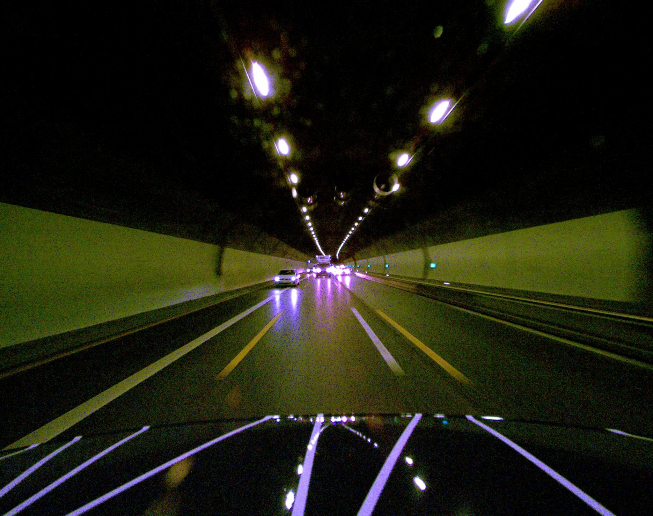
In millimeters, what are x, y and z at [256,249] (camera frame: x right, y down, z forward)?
(-6600, -778, 26988)

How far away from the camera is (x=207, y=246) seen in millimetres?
16291

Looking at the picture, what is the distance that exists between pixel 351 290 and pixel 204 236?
28.4 ft

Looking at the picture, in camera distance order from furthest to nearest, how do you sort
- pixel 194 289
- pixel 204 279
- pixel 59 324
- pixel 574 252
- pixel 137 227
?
1. pixel 204 279
2. pixel 194 289
3. pixel 574 252
4. pixel 137 227
5. pixel 59 324

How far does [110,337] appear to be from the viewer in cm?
699

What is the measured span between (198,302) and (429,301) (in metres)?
10.6

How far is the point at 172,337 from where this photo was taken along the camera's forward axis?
7186 millimetres

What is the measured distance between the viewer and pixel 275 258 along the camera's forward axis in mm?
38259

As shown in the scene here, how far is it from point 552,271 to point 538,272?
802 mm

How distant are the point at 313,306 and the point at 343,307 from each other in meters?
1.97

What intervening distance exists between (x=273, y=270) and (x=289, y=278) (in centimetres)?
1550

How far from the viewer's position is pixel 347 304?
11280 mm

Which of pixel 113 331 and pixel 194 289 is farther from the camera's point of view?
pixel 194 289

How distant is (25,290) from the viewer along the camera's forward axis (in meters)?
6.41

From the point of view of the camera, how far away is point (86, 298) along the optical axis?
8051 mm

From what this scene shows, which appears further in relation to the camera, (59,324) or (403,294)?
(403,294)

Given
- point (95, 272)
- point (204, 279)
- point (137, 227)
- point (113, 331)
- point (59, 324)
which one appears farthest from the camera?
point (204, 279)

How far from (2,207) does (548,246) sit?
59.5 ft

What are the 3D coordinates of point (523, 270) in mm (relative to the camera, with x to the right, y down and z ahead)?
(9900, 634, 14820)

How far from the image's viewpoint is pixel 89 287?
324 inches

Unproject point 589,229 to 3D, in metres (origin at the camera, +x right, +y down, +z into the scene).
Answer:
(9.84, -1.05, 11.12)

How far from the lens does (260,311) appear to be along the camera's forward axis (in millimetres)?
11029

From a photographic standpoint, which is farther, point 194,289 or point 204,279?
point 204,279
